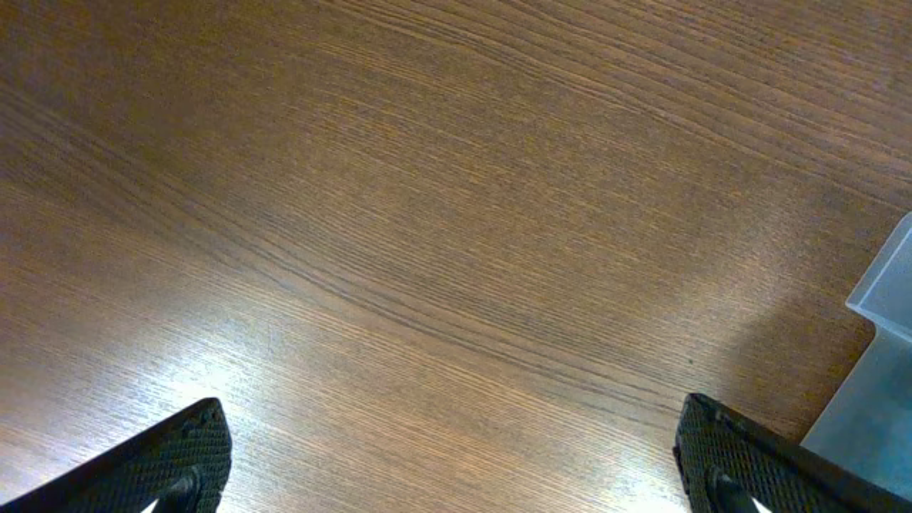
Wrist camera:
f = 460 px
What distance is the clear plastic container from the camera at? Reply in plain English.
The clear plastic container appears at a camera distance of 26.7 cm.

